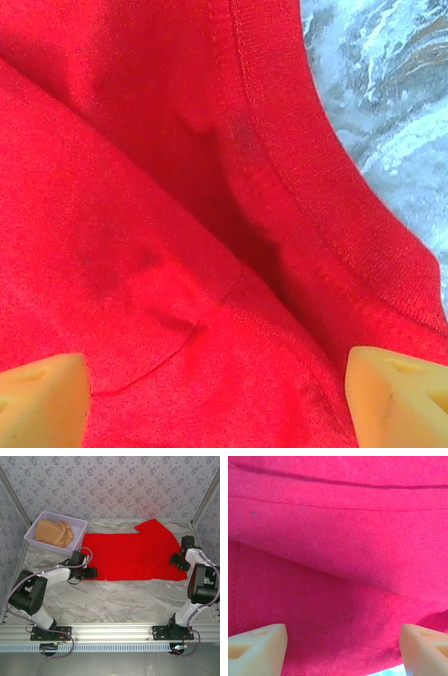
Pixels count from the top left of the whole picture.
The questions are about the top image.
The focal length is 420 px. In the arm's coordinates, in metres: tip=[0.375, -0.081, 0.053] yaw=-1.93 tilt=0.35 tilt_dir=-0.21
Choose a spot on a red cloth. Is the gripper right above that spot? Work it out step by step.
Red cloth: pixel (84, 192)
Spot straight below the gripper: (220, 332)
Gap right in the image ≈ -0.035 m
Gap up in the image ≈ 0.040 m
Image right, in the arm's axes = (cos(yaw), sin(yaw)) = (cos(-1.93), sin(-1.93)) = (-0.352, -0.936)
Image up, in the arm's axes = (-sin(yaw), cos(yaw)) = (0.936, -0.352)
Move = gap right × image right + gap up × image up = -0.035 × (-0.352, -0.936) + 0.040 × (0.936, -0.352) = (0.050, 0.019) m
Goal = tip + move = (0.375, -0.081) + (0.050, 0.019) = (0.425, -0.062) m
Length of the move = √(0.050² + 0.019²) = 0.053 m
Lined up (within 0.02 m)? 0.053 ≥ 0.02, so no
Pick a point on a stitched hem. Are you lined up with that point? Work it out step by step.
Stitched hem: pixel (296, 170)
Spot straight below the gripper: (220, 332)
Gap right in the image ≈ 0.022 m
Gap up in the image ≈ 0.044 m
Image right, in the arm's axes = (cos(yaw), sin(yaw)) = (cos(-1.93), sin(-1.93)) = (-0.352, -0.936)
Image up, in the arm's axes = (-sin(yaw), cos(yaw)) = (0.936, -0.352)
Move = gap right × image right + gap up × image up = 0.022 × (-0.352, -0.936) + 0.044 × (0.936, -0.352) = (0.033, -0.036) m
Goal = tip + move = (0.375, -0.081) + (0.033, -0.036) = (0.408, -0.117) m
Length of the move = √(0.033² + (-0.036)²) = 0.049 m
Lined up (within 0.02 m)? 0.049 ≥ 0.02, so no
